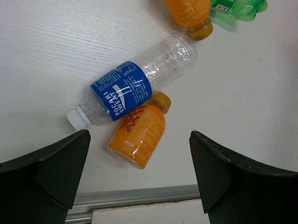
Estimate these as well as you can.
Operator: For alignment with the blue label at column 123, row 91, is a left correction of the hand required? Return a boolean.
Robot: True
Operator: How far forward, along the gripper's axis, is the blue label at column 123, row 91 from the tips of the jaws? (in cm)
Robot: 8.7 centimetres ahead.
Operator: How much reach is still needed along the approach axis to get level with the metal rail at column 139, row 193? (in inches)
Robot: 0.7 inches.
